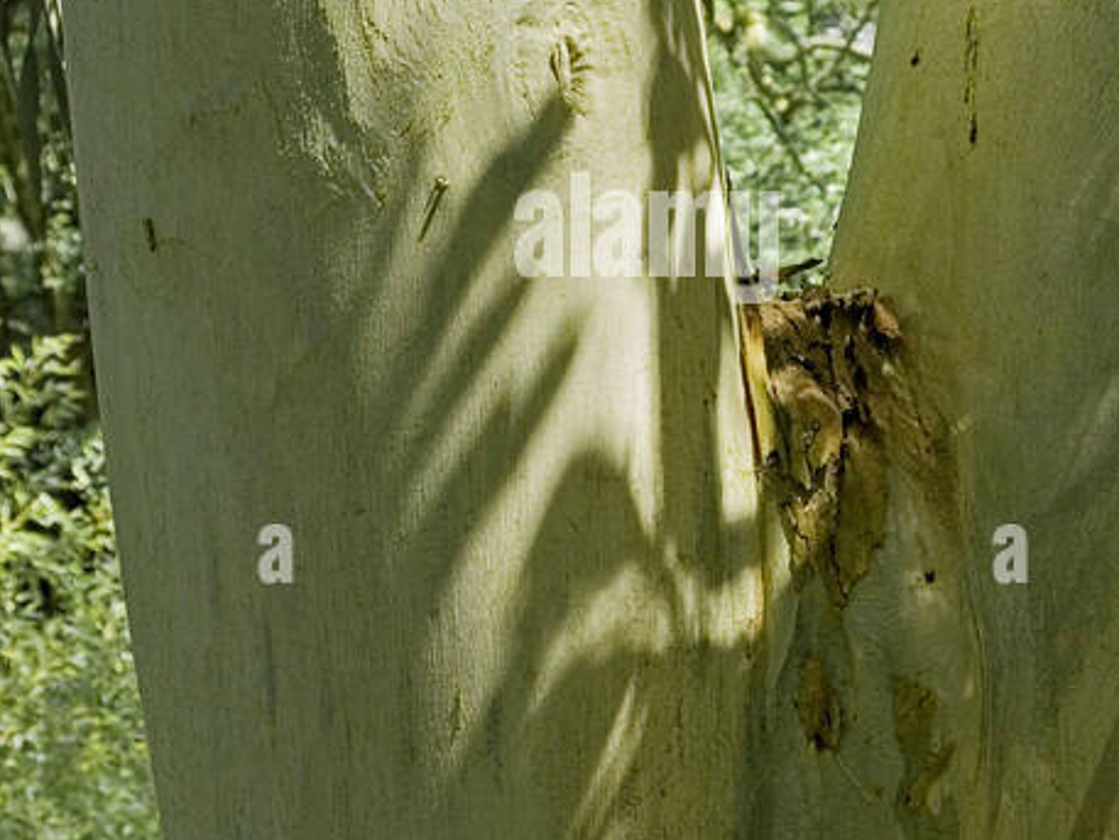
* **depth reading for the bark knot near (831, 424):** 2.23 m
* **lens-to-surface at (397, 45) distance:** 2.13 m
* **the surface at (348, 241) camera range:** 2.12 m
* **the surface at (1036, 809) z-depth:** 2.16 m
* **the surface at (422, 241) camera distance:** 2.12 m
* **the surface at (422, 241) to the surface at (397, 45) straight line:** 0.10 m
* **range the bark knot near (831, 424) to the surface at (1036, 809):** 0.22 m
